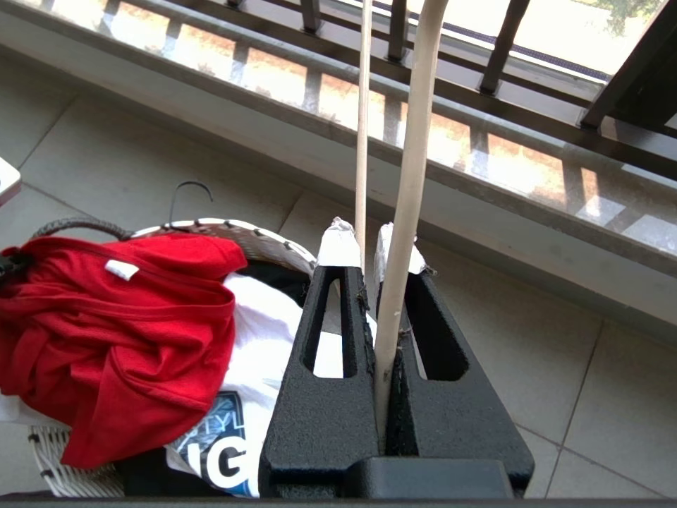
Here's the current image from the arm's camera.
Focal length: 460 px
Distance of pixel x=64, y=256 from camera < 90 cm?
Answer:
yep
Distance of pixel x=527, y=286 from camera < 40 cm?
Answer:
nope
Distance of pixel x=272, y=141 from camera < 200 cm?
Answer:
yep
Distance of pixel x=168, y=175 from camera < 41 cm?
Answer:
nope
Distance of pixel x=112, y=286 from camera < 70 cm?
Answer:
yep
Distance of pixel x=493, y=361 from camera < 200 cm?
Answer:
yep
